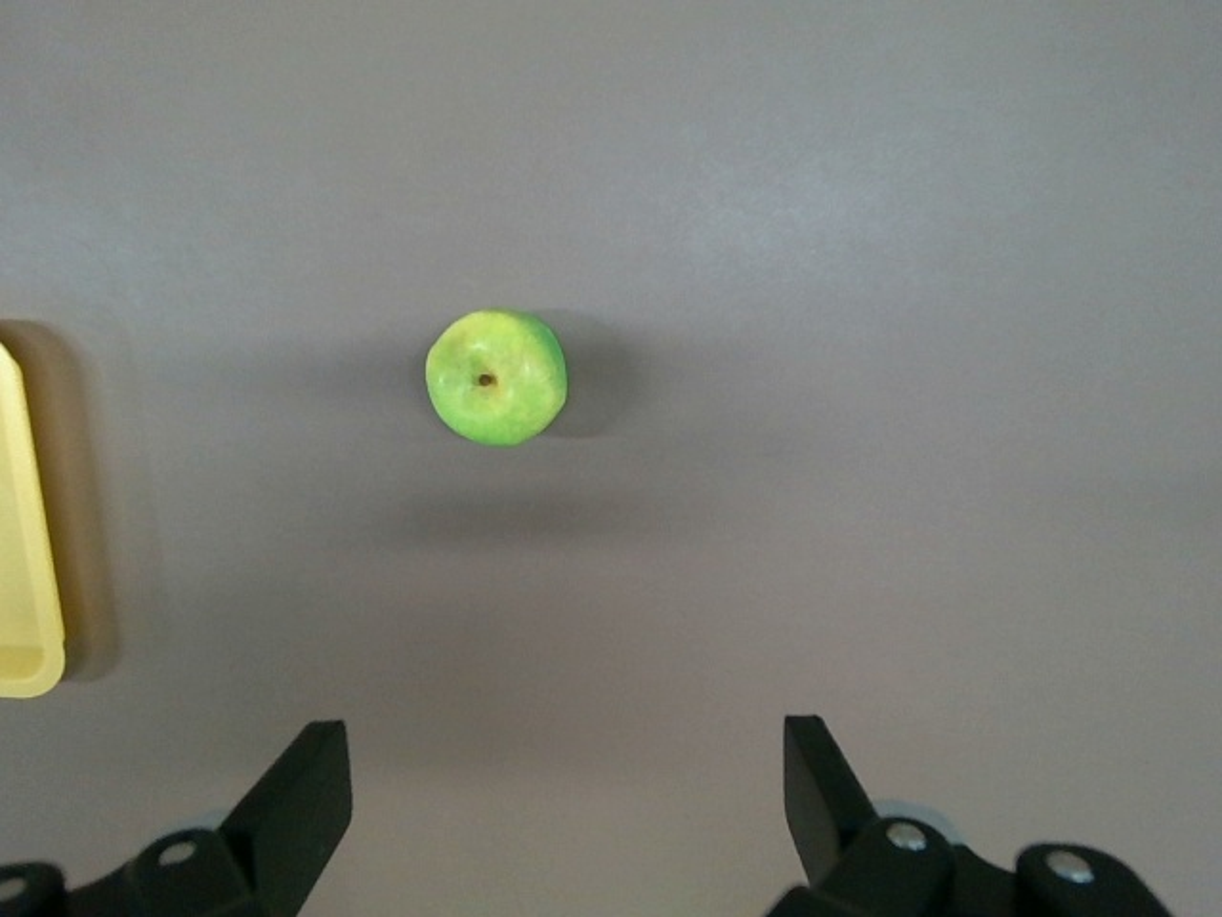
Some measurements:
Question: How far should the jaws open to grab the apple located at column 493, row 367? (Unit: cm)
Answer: Close to 7.8 centimeters.

